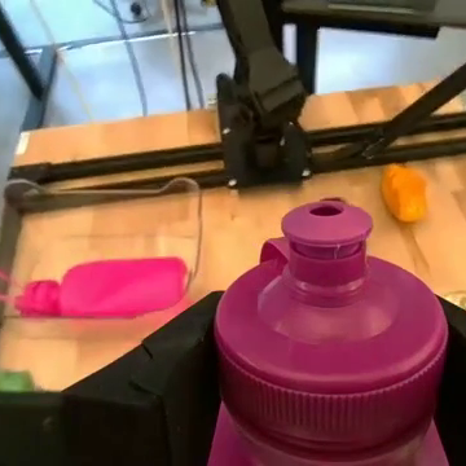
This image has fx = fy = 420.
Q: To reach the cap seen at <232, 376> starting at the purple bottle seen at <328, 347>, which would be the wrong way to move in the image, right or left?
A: right
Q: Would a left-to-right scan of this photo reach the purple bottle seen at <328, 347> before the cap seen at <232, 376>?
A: no
